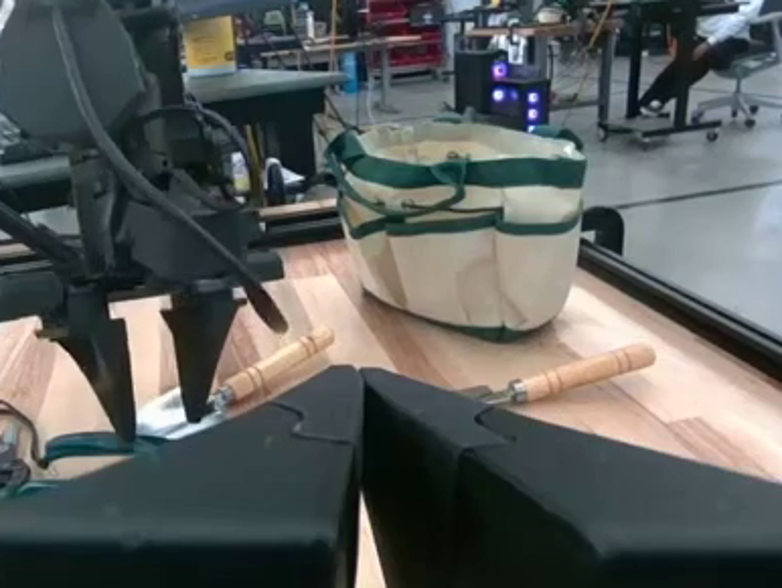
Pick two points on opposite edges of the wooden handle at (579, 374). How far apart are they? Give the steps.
True size ≈ 9.1 cm
Edges: (528, 390), (654, 351)
Size in pixels = √((654 - 528)² + (390 - 351)²) = 132 px
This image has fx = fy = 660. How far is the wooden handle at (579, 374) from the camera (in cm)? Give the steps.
Distance = focal length · true size / size in pixels = 660 · 9.1 / 132 = 45.5 cm
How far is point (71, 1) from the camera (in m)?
0.298
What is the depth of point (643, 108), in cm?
456.1
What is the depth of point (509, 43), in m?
4.437
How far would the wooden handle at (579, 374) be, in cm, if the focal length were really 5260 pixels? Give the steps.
Distance = focal length · true size / size in pixels = 5260 · 9.1 / 132 = 362.6 cm
